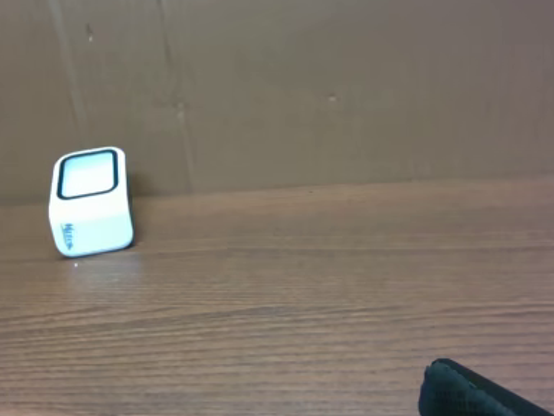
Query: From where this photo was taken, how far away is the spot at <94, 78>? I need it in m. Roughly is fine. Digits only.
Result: 0.59
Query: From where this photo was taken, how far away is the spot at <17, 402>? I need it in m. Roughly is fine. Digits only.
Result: 0.32
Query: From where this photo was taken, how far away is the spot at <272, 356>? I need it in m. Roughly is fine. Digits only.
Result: 0.36
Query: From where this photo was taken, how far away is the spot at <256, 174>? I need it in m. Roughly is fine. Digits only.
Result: 0.64
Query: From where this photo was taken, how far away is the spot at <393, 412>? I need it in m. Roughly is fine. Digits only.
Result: 0.31
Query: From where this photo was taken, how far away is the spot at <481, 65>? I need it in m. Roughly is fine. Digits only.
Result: 0.57
